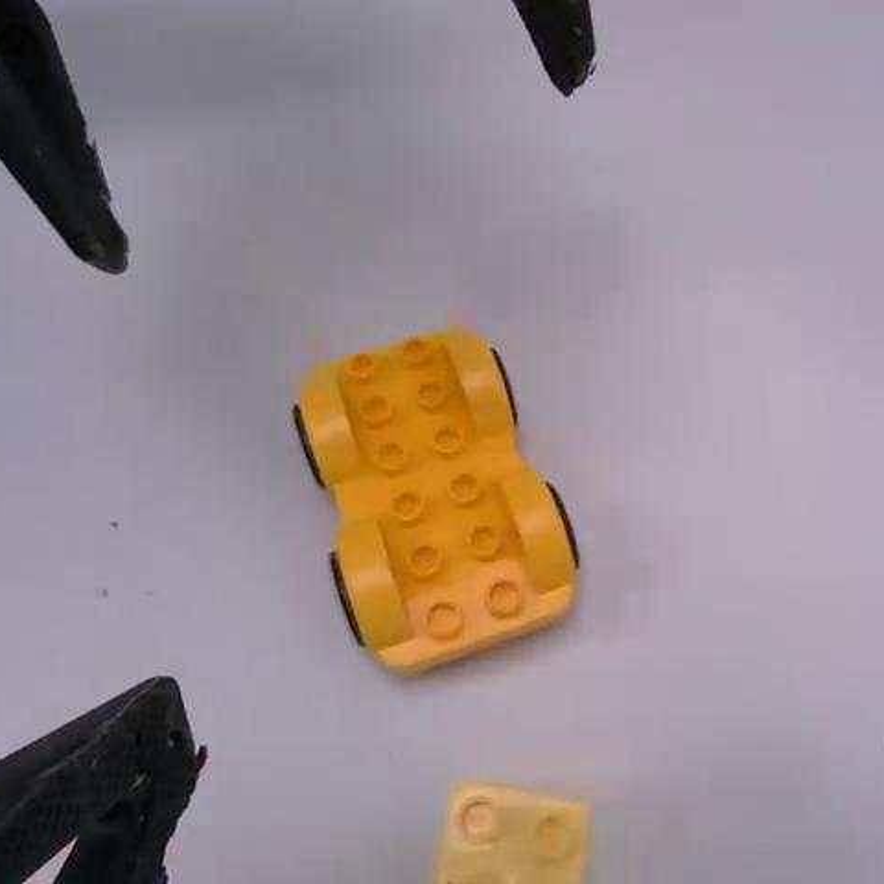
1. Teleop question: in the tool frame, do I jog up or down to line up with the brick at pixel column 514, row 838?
down
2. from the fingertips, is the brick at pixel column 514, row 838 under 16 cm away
yep
